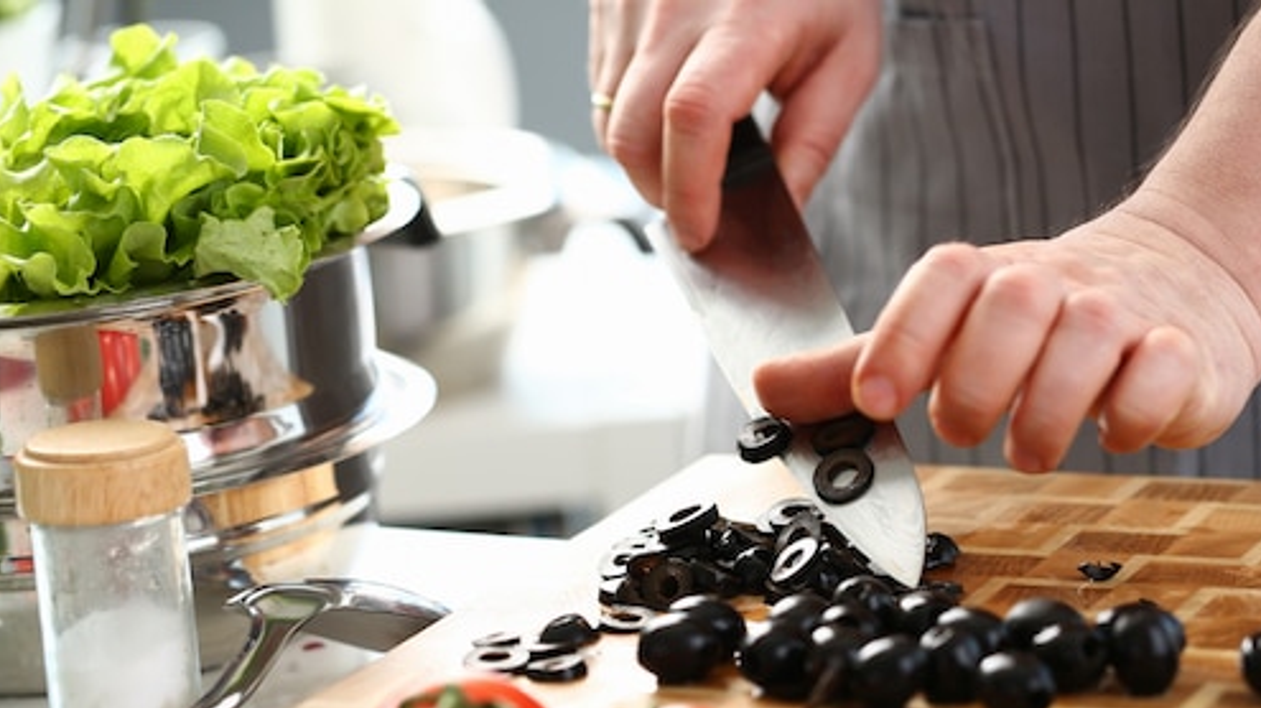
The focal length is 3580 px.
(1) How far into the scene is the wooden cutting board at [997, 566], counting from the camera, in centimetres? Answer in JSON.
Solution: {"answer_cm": 113.4}
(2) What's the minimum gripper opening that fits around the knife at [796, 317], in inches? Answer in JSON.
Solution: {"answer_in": 1.8}
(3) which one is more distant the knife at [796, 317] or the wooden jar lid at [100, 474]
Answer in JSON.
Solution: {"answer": "knife"}
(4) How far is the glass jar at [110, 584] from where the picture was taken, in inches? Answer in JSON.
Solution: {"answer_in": 41.2}
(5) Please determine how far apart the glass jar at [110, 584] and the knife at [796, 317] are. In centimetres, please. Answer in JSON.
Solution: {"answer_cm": 27.3}
